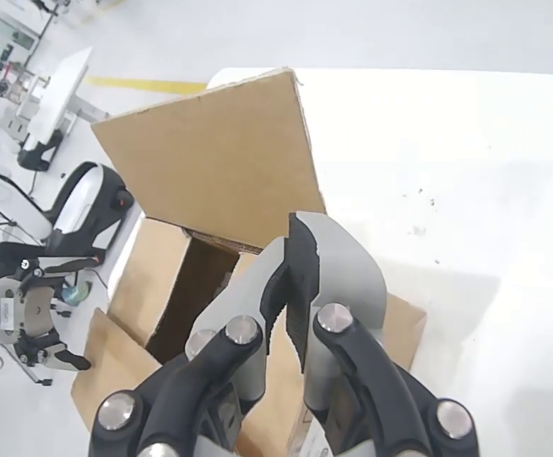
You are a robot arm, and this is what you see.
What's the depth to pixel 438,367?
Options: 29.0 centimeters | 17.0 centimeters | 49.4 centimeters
29.0 centimeters
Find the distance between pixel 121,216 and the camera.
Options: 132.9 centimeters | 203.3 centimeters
203.3 centimeters
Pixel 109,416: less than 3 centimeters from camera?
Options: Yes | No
No
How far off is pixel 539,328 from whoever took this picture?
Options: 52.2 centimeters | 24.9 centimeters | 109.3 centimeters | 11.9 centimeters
24.9 centimeters
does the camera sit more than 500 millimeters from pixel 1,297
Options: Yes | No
No
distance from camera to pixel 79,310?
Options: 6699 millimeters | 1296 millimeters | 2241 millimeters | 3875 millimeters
2241 millimeters
